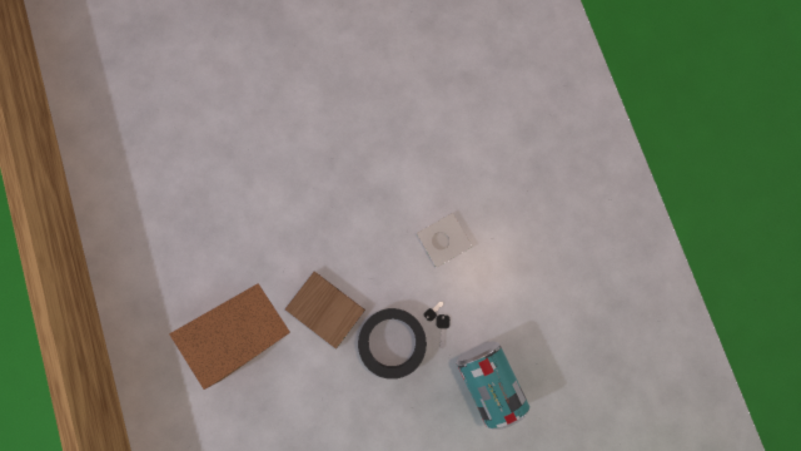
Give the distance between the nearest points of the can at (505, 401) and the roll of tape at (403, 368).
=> around 50 millimeters
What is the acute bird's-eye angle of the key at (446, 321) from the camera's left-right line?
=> around 86 deg
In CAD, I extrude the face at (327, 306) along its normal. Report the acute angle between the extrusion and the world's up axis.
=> around 0 deg
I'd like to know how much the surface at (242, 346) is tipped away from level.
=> around 28 deg
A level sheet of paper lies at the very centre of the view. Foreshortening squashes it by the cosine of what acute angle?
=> around 8 deg
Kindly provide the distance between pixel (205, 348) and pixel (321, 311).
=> around 177 millimeters
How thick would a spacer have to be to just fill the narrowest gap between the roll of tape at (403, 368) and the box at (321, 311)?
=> around 12 millimeters
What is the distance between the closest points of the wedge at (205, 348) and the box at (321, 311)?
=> around 15 millimeters
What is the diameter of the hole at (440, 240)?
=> around 30 millimeters
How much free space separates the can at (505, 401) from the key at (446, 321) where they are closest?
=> around 30 millimeters
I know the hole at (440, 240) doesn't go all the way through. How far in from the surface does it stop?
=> around 8 millimeters
